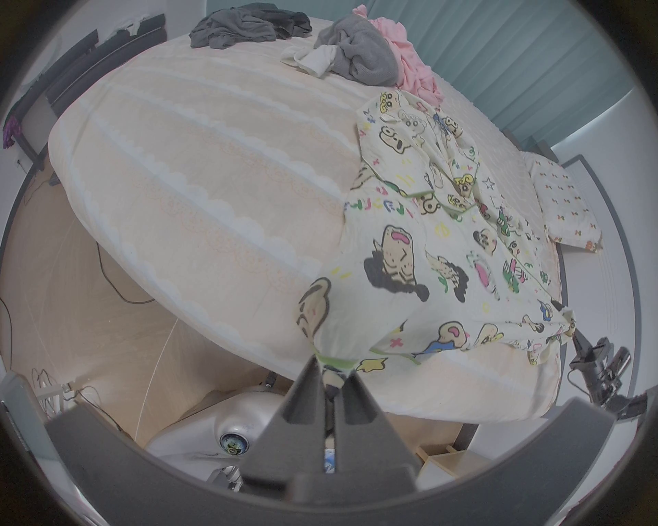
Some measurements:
- When you look at this picture and think about how far things are from the camera, which would you say is nearer, pixel (456,184) or pixel (255,341)?
= pixel (255,341)
- Roughly how far is pixel (456,184) from pixel (188,349) in the actual scene, in inches? No need to be exact.
= 30
- Can you tell how far pixel (433,247) is from the camera, in inches? No need to be exact.
= 7
- Which is farther away in this picture, pixel (188,349) or pixel (244,294)?
= pixel (188,349)
